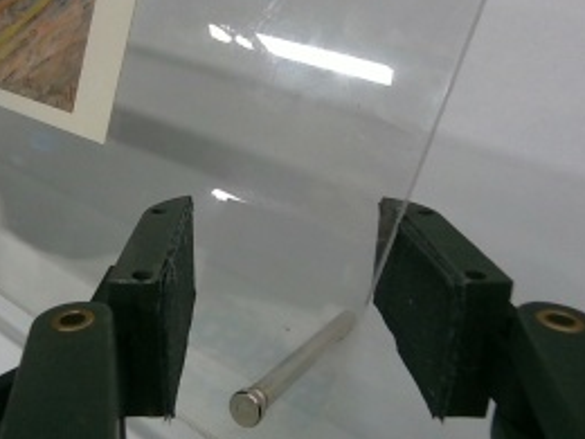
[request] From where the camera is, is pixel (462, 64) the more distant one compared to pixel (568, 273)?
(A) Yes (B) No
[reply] (A)
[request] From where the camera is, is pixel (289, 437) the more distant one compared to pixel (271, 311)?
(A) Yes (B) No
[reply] (B)
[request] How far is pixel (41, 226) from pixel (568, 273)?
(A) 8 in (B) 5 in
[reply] (A)
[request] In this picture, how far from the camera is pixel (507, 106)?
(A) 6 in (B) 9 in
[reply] (B)
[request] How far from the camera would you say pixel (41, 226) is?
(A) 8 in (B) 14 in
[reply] (A)
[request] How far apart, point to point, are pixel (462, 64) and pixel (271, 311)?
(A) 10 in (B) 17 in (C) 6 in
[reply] (C)
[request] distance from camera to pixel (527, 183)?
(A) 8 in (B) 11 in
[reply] (A)
